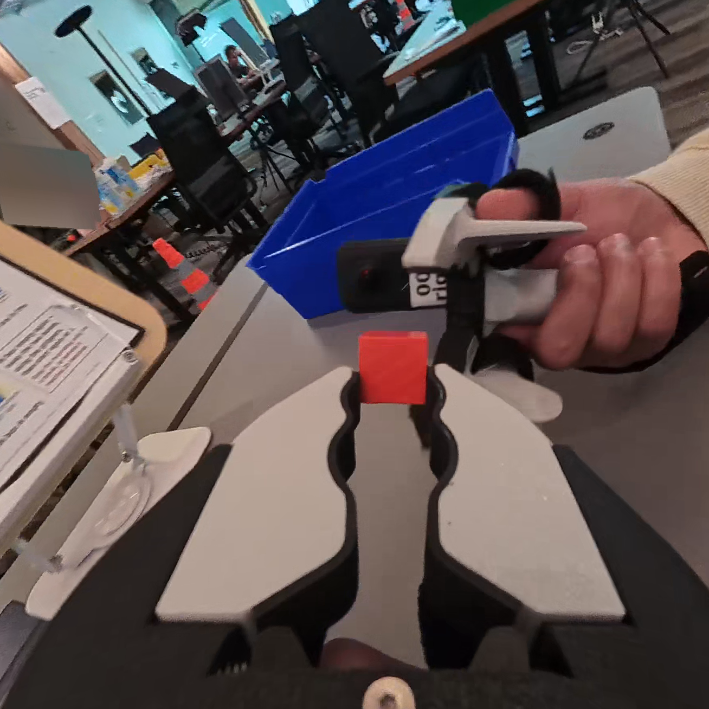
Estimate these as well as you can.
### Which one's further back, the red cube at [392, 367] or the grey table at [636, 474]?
the grey table

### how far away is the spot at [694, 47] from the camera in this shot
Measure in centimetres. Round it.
around 215 cm

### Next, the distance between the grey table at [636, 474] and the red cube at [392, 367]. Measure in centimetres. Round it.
around 19 cm

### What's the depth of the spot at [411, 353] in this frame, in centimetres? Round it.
around 13 cm

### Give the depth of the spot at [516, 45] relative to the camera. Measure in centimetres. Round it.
around 372 cm

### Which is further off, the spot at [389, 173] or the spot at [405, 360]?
the spot at [389, 173]

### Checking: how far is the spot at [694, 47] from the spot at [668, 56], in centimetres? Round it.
around 11 cm

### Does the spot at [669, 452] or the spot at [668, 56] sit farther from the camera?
the spot at [668, 56]

